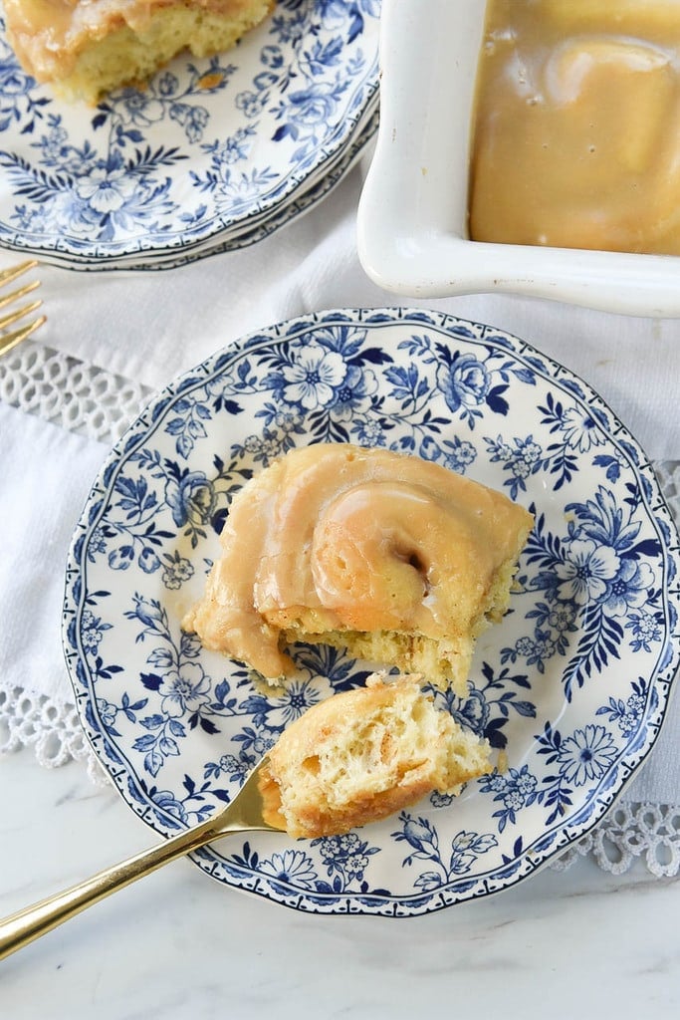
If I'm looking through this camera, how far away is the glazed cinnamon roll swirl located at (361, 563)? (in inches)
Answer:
17.8
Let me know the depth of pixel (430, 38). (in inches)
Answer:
16.3
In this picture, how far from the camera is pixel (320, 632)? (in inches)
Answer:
18.4
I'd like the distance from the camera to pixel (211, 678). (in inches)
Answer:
19.0
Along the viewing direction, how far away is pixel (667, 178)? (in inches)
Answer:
16.5
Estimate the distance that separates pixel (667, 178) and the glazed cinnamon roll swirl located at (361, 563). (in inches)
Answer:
5.1
